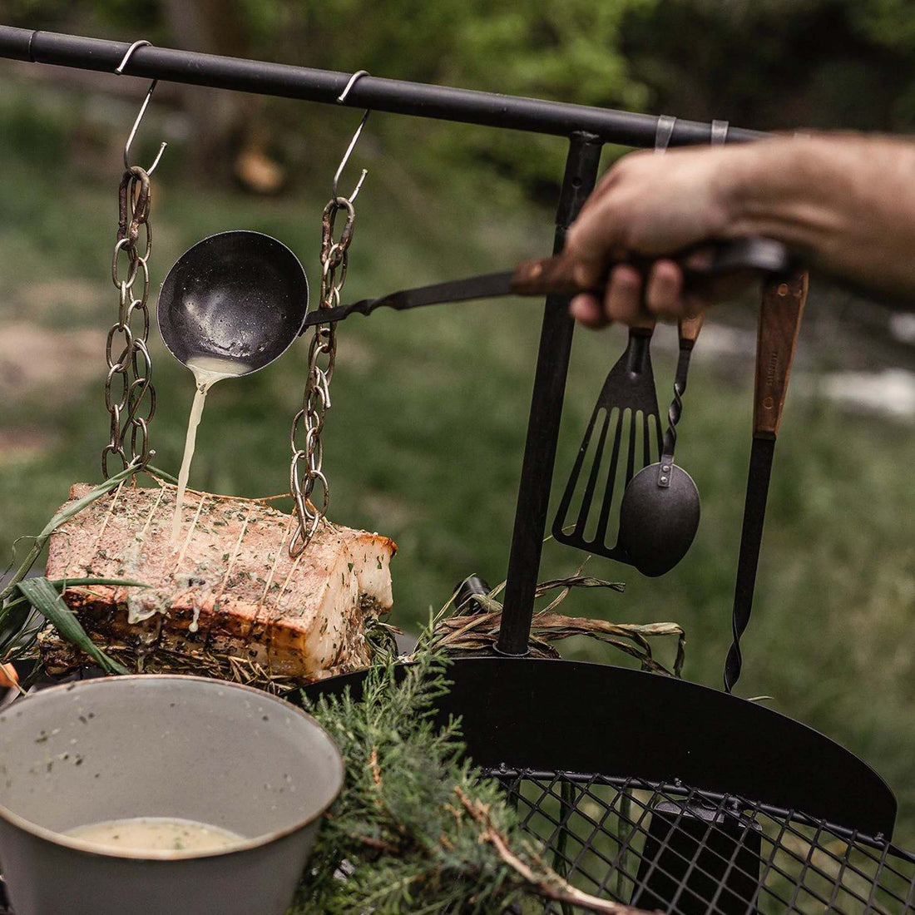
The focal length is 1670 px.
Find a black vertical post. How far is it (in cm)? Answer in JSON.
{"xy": [543, 413], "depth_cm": 114.4}
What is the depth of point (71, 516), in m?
1.18
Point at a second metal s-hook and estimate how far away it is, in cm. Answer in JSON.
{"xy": [142, 110], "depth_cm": 115.2}
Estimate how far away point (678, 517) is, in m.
1.15
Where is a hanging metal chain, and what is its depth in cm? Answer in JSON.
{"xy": [319, 383], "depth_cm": 114.5}
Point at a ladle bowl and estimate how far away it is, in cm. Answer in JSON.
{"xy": [234, 299], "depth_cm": 120.3}
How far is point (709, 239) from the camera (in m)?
0.90
